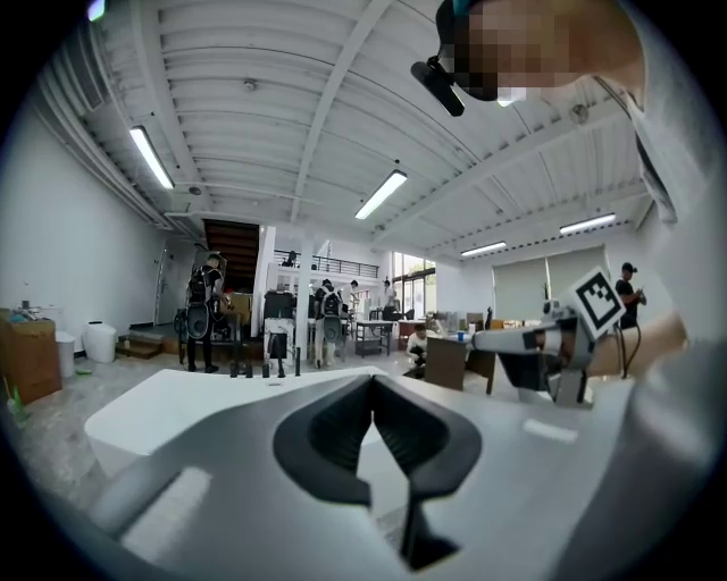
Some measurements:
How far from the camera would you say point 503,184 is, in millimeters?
Approximately 1914 millimeters.
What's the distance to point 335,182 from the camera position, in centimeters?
It's about 227.7 centimeters away.
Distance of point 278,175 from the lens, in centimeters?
About 202.6 centimeters from the camera.
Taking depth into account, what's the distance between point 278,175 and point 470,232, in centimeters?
Just about 398.2 centimeters.
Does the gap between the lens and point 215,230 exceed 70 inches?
Yes.
